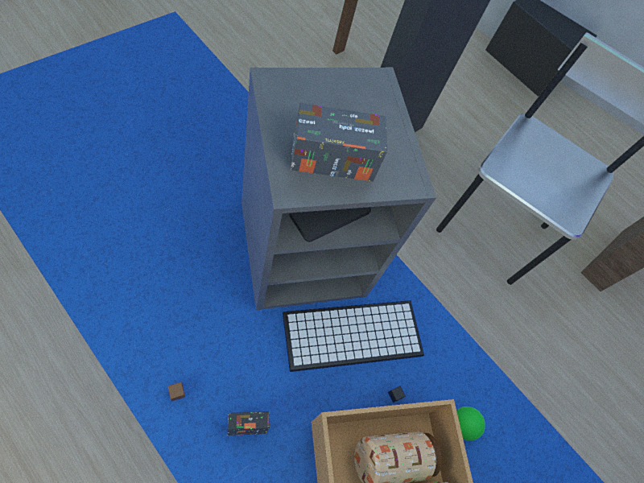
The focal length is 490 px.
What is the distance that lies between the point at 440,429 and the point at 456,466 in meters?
0.08

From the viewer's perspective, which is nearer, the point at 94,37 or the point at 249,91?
the point at 249,91

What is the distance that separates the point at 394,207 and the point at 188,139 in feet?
2.06

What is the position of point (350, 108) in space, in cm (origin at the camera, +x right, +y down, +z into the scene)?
(4.8, -22.3, 82.8)

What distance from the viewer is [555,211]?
5.911 feet

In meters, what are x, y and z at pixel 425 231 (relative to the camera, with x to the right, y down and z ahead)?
(0.464, -0.045, 2.218)

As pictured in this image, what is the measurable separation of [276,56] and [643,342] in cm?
218.6

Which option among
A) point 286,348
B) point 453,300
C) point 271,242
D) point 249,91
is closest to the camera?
point 271,242

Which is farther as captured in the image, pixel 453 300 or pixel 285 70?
pixel 453 300

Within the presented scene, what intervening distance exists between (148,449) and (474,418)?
1.13 meters

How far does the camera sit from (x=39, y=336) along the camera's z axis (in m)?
1.73

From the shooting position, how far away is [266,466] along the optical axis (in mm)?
948

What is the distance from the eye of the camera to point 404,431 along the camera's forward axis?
102.1 centimetres

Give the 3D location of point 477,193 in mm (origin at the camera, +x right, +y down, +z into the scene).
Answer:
(747, -230, 2372)

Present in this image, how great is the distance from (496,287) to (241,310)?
1417mm

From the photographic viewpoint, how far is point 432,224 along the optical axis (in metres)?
2.24

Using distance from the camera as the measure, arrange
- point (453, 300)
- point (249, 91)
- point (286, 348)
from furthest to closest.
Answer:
1. point (453, 300)
2. point (286, 348)
3. point (249, 91)

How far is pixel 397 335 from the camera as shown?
1.10m

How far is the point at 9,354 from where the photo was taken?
5.527ft

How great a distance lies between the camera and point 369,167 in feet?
2.41

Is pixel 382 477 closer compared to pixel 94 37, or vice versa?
pixel 382 477

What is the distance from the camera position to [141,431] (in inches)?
64.89

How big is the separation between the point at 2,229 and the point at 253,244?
4.548ft
